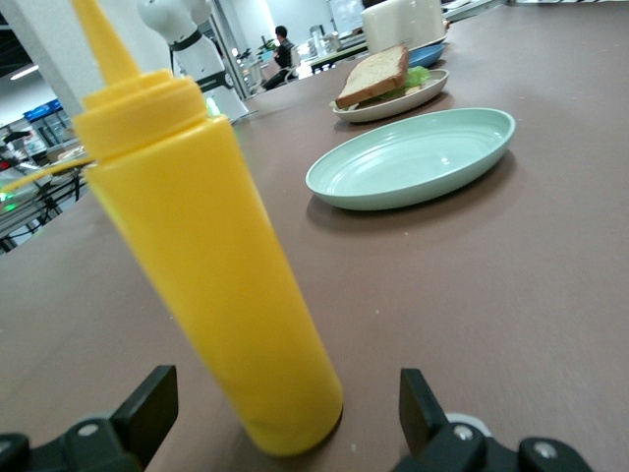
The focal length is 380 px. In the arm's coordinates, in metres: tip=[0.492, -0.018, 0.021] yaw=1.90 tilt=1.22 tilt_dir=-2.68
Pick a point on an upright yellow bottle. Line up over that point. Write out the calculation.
Upright yellow bottle: at (202, 255)
Going straight down, the gripper lands at: (291, 376)
Gap right in the picture ≈ 0.004 m
Gap up in the picture ≈ -0.019 m, after correcting for the viewing angle (in raw pixels, the point is above the landing spot)
Picture right, in the arm's axes = (cos(yaw), sin(yaw)) = (cos(1.90), sin(1.90)) = (-0.323, 0.946)
Picture up, in the arm's axes = (-sin(yaw), cos(yaw)) = (-0.946, -0.323)
Move = gap right × picture right + gap up × picture up = 0.004 × (-0.323, 0.946) + (-0.019) × (-0.946, -0.323) = (0.017, 0.010) m
Goal = tip + move = (0.492, -0.018) + (0.017, 0.010) = (0.509, -0.008) m
Length of the move = √(0.017² + 0.010²) = 0.01972 m
Lined up before the move (within 0.02 m)? 0.01972 < 0.02, so yes
